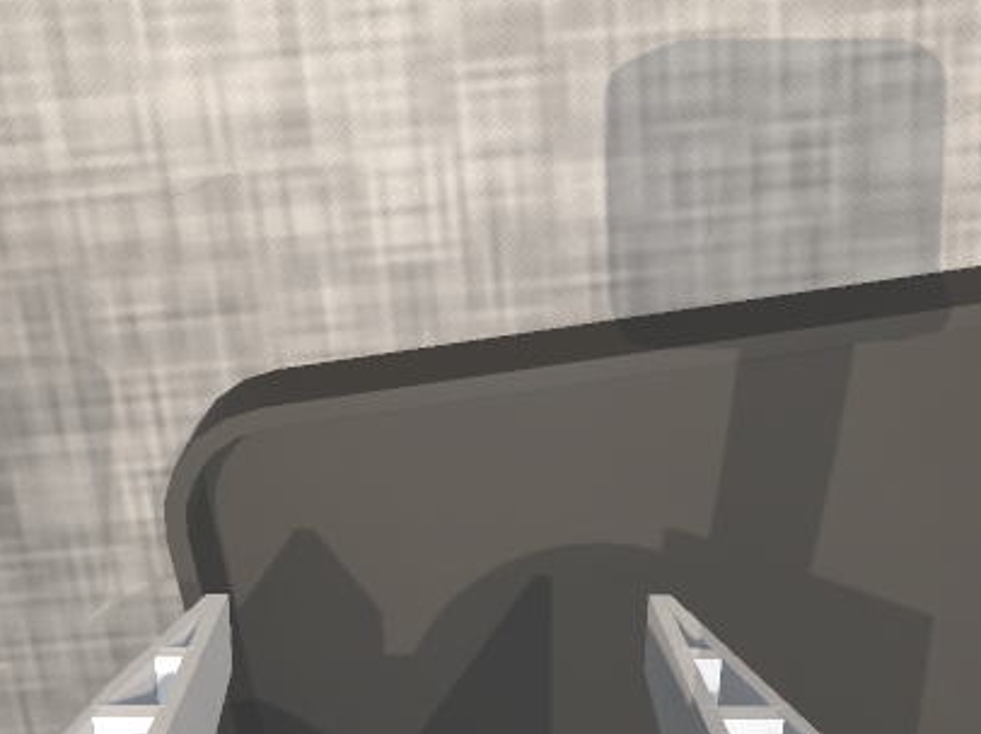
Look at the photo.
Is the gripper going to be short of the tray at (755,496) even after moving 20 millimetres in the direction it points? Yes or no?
yes
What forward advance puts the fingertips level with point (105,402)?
About 5.6 centimetres, forward only.
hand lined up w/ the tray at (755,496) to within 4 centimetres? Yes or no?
no
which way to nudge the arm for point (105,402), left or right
Left!
